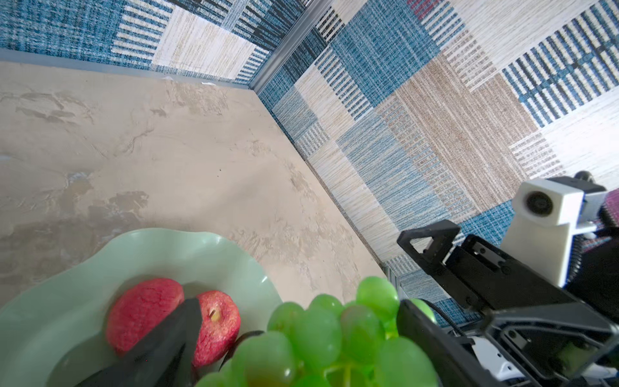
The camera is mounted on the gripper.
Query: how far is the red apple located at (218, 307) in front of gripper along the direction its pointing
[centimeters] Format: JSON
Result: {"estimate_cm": 7.8}
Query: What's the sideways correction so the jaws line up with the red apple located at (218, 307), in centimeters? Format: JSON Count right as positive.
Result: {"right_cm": -7.5}
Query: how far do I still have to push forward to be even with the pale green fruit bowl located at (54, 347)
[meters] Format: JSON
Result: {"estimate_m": 0.027}
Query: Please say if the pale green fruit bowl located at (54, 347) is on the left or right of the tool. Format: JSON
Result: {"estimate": "left"}
